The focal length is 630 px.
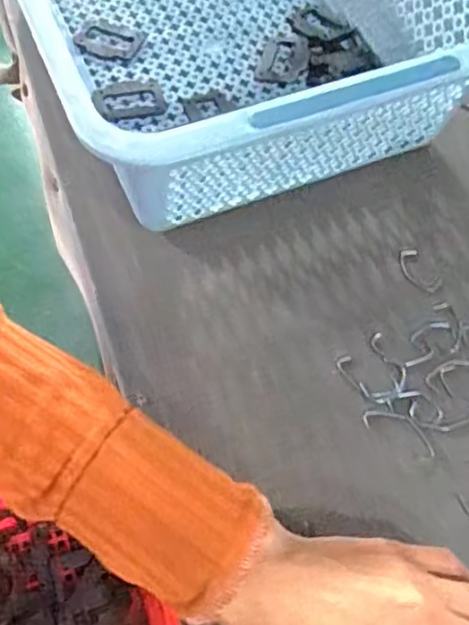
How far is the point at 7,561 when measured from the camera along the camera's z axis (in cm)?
42.7

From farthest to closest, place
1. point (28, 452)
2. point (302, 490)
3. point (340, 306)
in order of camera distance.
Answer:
1. point (340, 306)
2. point (302, 490)
3. point (28, 452)

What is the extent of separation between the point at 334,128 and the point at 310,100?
0.061 m

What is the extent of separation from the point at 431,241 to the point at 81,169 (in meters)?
0.351

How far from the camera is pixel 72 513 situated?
28.3cm

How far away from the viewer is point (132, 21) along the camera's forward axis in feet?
1.748

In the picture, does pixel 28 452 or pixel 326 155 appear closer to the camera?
pixel 28 452

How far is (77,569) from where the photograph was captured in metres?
0.433

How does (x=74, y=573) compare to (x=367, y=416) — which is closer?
(x=367, y=416)

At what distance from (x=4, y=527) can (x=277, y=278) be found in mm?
251

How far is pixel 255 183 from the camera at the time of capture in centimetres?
41.6

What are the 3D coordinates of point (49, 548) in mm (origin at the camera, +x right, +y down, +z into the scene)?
(-128, 163, 442)

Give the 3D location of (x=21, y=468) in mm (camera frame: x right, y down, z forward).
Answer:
(-95, 69, 282)

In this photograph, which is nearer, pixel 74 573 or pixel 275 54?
pixel 74 573

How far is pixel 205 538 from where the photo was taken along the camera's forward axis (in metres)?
0.275

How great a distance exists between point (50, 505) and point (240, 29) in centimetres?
42.6

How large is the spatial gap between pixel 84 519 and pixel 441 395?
22.2cm

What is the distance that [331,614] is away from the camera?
27.1 centimetres

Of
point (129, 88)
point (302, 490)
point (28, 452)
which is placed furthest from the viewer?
point (129, 88)

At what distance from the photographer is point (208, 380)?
38.3 cm

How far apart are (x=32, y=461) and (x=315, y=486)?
157 millimetres

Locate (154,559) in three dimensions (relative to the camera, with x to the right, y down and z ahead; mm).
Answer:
(-35, 107, 277)

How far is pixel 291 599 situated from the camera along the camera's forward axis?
0.275 metres
